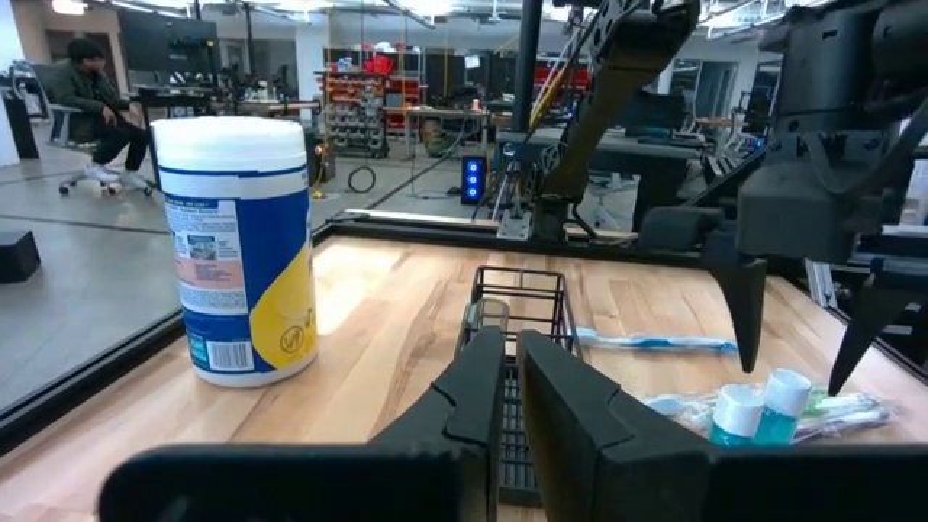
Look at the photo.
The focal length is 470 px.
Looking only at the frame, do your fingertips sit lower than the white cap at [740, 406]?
No
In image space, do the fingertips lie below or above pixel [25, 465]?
Above
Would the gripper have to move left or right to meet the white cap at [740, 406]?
Right
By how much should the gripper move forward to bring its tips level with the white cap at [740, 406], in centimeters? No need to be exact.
Around 14 centimeters
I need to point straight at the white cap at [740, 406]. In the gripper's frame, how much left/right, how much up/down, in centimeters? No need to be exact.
Right by 15 centimeters, down by 12 centimeters
